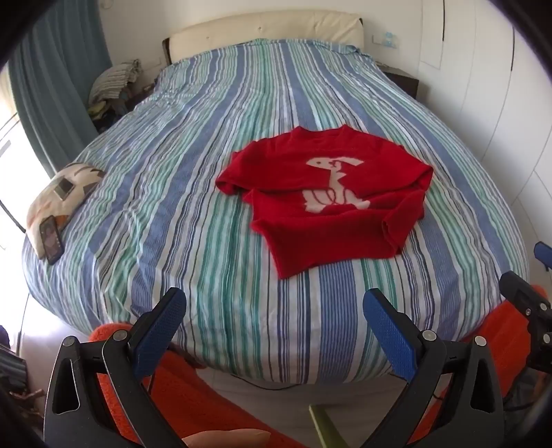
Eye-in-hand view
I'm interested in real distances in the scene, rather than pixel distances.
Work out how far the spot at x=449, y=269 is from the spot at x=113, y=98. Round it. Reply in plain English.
The straight-line distance between the spot at x=449, y=269 and the spot at x=113, y=98 is 248 centimeters.

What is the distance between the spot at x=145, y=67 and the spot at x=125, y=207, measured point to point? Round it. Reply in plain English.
Taking depth into account, the spot at x=145, y=67 and the spot at x=125, y=207 are 201 centimeters apart.

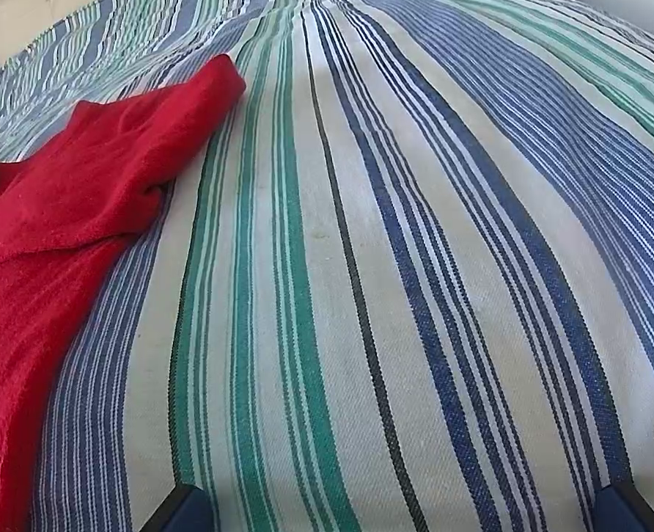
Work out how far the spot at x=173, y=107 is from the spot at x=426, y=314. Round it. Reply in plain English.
The straight-line distance between the spot at x=173, y=107 and the spot at x=426, y=314 is 23 centimeters.

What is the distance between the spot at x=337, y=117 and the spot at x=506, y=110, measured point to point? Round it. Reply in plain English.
Taking depth into account, the spot at x=337, y=117 and the spot at x=506, y=110 are 8 centimeters apart.

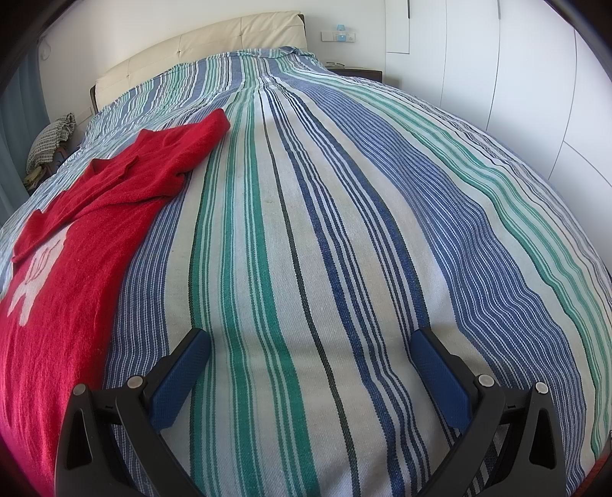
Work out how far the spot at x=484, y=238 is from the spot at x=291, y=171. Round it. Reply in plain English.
The straight-line distance between the spot at x=484, y=238 and the spot at x=291, y=171 is 14 centimeters.

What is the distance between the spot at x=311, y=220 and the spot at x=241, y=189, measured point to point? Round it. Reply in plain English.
Taking depth into account, the spot at x=311, y=220 and the spot at x=241, y=189 are 6 centimeters apart.

